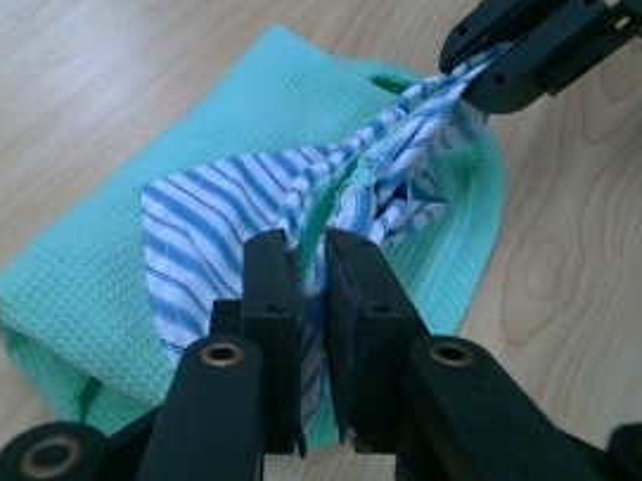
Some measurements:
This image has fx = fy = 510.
<question>Compute the depth of point (612, 183) in camera coordinates. Tell me briefly.</question>
<answer>Roughly 8 in.</answer>
<question>between the blue-and-white striped cloth seen at (226, 212) and the folded green waffle towel seen at (95, 280) which is further from camera
Tell me briefly.</question>
<answer>the blue-and-white striped cloth</answer>
<question>Camera-to-point (316, 58) range? Tell me briefly.</question>
<answer>Point (316, 58) sits about 8 in away.</answer>
<question>Point (420, 41) is how far from the camera? Tell me briefly.</question>
<answer>10 in or so.</answer>
<question>Which is more close to camera, point (294, 138) or point (467, 124)? Tell me briefly.</question>
<answer>Point (467, 124), it seems.</answer>
<question>Let me know whether point (470, 257) is farther from the camera than 14 in. (yes/no)</question>
<answer>No</answer>
<question>Work out how far point (465, 152) is from the camera's viewpoint. Tell me briefly.</question>
<answer>Depth: 8 in.</answer>
<question>what's the real distance the blue-and-white striped cloth seen at (226, 212) to point (316, 58)
Tell me briefly.</question>
<answer>4 in</answer>
